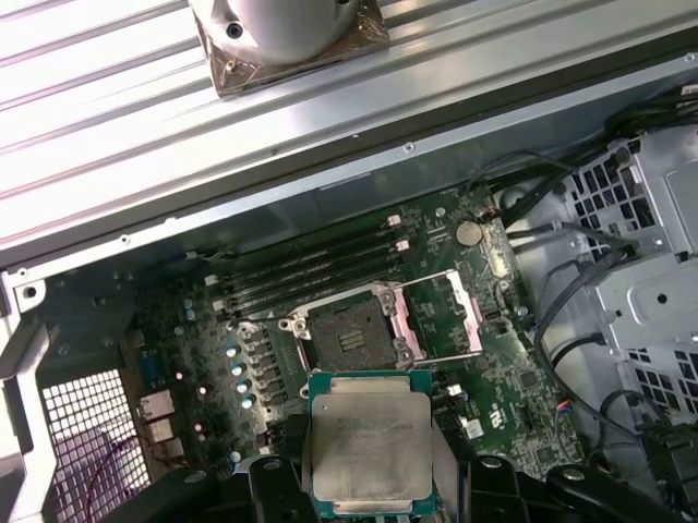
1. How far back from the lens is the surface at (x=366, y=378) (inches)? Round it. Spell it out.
six inches
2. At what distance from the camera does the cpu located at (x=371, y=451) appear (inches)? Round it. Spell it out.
six inches
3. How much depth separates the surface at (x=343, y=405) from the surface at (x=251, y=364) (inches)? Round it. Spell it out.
seven inches
